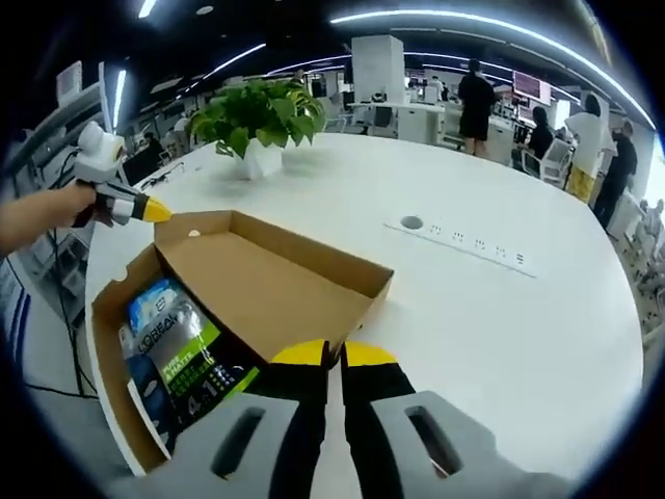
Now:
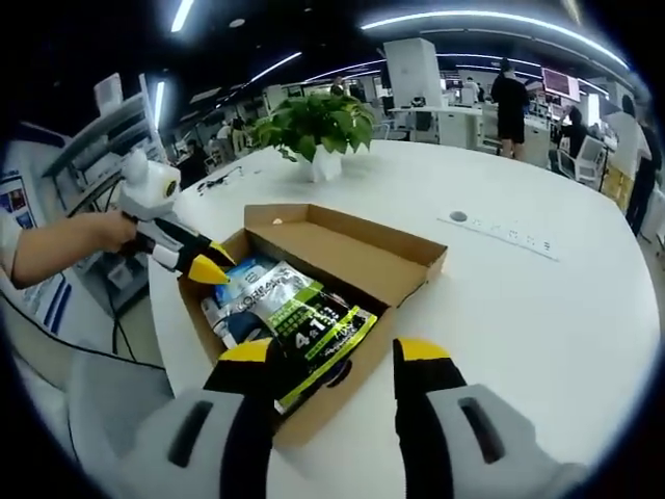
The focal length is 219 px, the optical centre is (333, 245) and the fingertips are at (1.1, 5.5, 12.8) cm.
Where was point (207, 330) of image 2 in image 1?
[115, 370]
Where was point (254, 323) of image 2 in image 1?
[151, 373]
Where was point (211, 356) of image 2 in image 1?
[114, 407]
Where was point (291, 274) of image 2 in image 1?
[189, 311]
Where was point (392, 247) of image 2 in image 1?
[328, 272]
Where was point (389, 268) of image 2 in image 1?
[322, 301]
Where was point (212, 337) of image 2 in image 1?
[117, 381]
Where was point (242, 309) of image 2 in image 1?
[142, 351]
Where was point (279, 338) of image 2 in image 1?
[172, 398]
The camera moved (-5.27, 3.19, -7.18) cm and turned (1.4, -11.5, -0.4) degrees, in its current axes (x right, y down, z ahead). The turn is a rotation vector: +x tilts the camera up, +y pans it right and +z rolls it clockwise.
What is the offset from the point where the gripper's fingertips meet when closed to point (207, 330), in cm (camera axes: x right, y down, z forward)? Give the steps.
Same point in image 1: (115, 370)
Lens distortion: too large to triangulate
Depth by eye ≈ 24.6 cm
Right of the camera ≈ -17.2 cm
Down from the camera ≈ 11.5 cm
From the fingertips = (right, down, depth) − fingertips = (-17.2, 11.5, 24.6) − (1.1, 5.5, 12.8) = (-18.3, 6.0, 11.8) cm
Between the fingers? no
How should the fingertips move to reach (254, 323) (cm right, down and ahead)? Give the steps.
Same point in image 1: (151, 373)
Lens distortion: too large to triangulate
Depth by eye ≈ 22.0 cm
Right of the camera ≈ -8.8 cm
Down from the camera ≈ 8.7 cm
From the fingertips = (right, down, depth) − fingertips = (-8.8, 8.7, 22.0) − (1.1, 5.5, 12.8) = (-9.9, 3.2, 9.2) cm
Between the fingers? no
